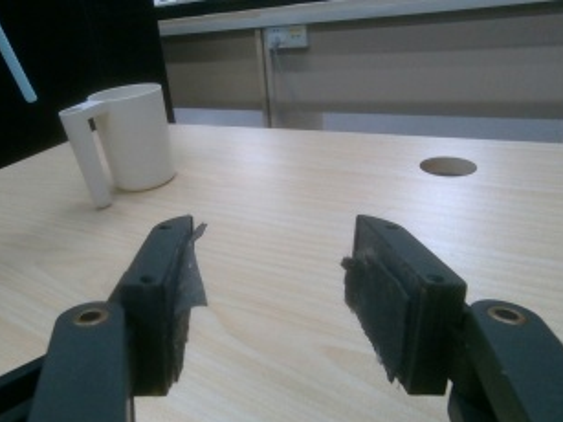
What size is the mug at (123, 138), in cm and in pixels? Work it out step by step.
Real size ≈ 11.8 cm
Edge pixels: (105, 90), (143, 190)
Size in the image = √((143 - 105)² + (190 - 90)²) = 107 px
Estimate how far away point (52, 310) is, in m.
0.27
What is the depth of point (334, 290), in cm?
25.3
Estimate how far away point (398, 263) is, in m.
0.08
